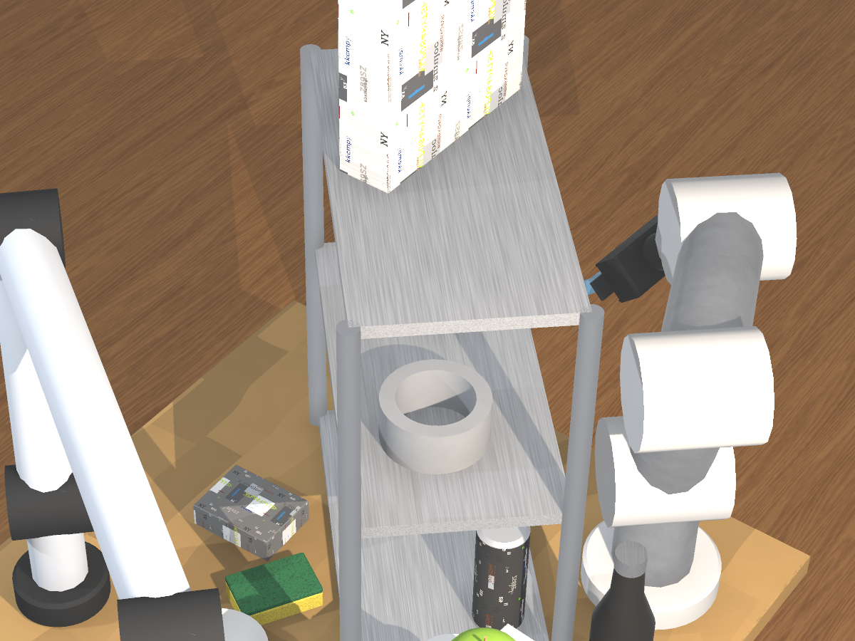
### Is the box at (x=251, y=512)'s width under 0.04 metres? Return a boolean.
False

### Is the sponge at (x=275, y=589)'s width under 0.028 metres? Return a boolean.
False

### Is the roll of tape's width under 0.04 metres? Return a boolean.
False

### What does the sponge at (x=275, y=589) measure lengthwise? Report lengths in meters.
0.09

